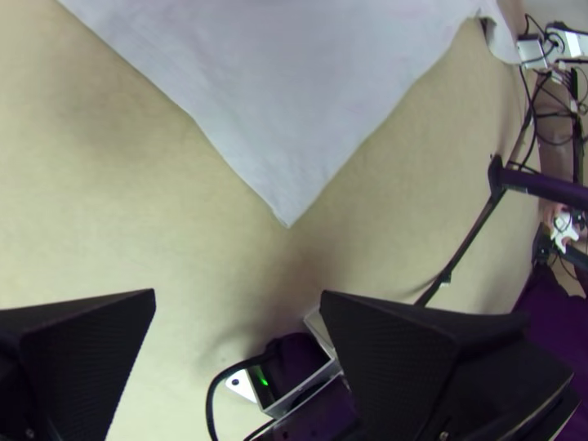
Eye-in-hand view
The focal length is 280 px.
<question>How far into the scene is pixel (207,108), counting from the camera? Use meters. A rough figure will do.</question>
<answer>0.16 m</answer>
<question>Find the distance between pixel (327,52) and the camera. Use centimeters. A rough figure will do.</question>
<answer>18 cm</answer>
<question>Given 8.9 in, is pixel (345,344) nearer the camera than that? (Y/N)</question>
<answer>Y</answer>
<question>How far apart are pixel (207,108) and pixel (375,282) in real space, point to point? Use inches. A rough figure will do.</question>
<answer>8 in</answer>
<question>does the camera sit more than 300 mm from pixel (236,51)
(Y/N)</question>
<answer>N</answer>
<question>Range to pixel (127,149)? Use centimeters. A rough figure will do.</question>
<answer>14 cm</answer>
